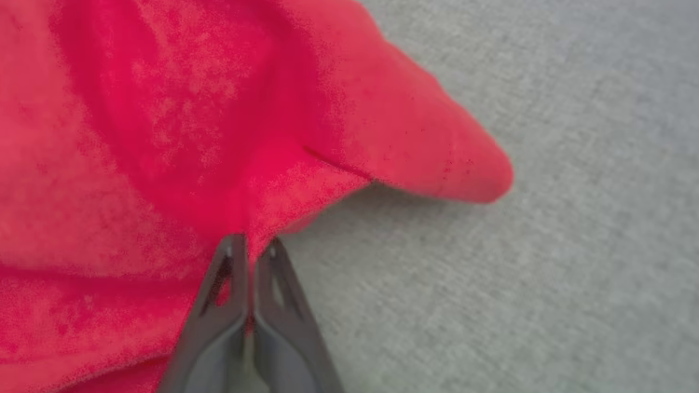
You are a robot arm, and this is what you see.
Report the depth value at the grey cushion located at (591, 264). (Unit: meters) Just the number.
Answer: 0.123
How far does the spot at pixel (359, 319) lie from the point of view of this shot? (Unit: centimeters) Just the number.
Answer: 10.8
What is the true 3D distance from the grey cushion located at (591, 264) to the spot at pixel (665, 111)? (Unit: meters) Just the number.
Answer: 0.068
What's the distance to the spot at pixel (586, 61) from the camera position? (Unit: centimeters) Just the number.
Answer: 17.3
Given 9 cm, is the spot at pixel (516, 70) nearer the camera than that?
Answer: no
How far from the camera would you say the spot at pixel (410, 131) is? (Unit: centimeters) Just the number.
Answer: 9.9
